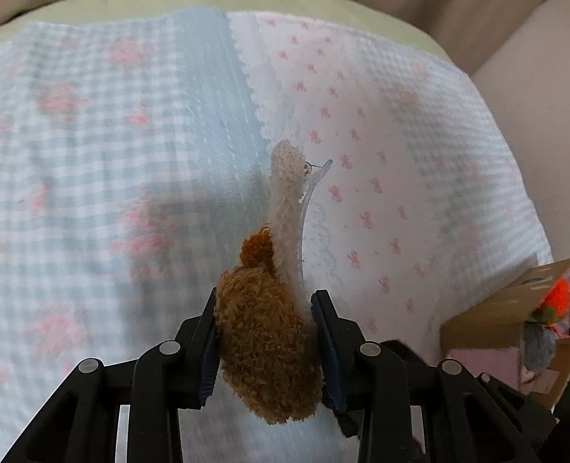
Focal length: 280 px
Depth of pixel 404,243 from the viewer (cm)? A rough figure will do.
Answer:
I'd estimate 24 centimetres.
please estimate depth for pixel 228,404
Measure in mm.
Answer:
Approximately 160 millimetres.
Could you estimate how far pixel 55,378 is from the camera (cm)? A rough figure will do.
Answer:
That's 12 centimetres.
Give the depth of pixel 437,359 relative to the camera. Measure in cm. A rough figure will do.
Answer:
About 22 centimetres.
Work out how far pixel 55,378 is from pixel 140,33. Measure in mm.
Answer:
I get 355 millimetres.
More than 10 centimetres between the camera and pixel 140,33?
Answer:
Yes
